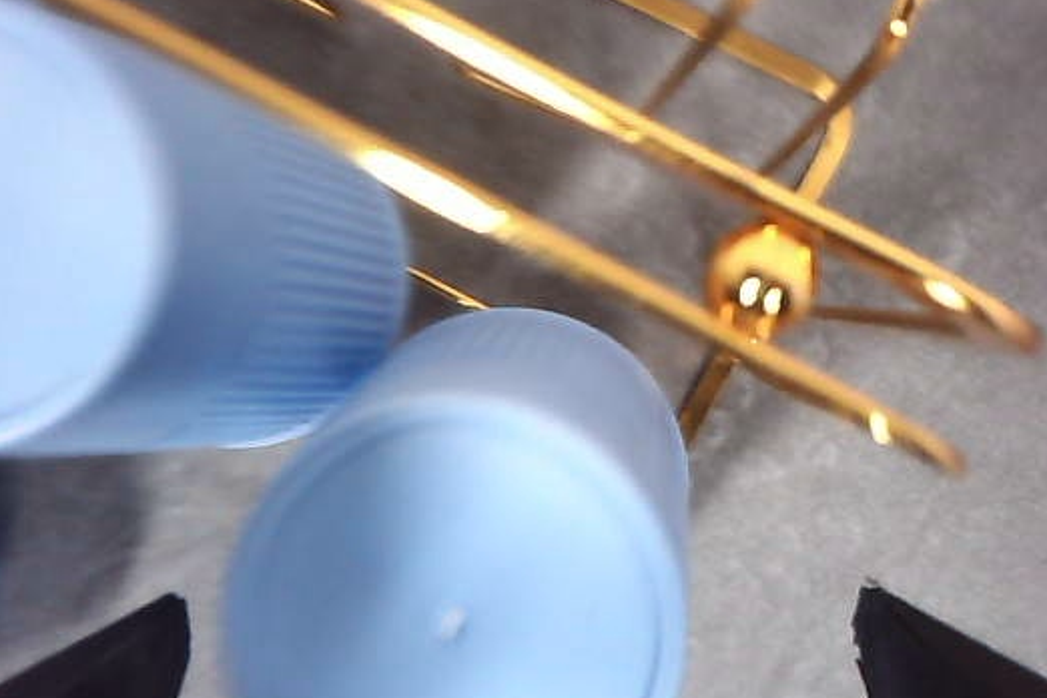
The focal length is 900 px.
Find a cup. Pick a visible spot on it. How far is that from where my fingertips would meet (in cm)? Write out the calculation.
Where the fingertips would meet: pixel (528, 621), depth ≈ 12.3 cm
Cup: pixel (458, 616), depth ≈ 10.9 cm
Ahead = object depth − fingertip depth = 10.9 − 12.3 = -1.4 cm
Right of the fingertips ≈ -0.9 cm
Down from the fingertips ≈ -0.4 cm
Distance = √(ahead² + right² + down²) = √((-1.4)² + (-0.9)² + (-0.4)²) = 1.7 cm
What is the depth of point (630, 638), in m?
0.106
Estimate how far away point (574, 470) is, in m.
0.105
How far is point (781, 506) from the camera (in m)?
0.245
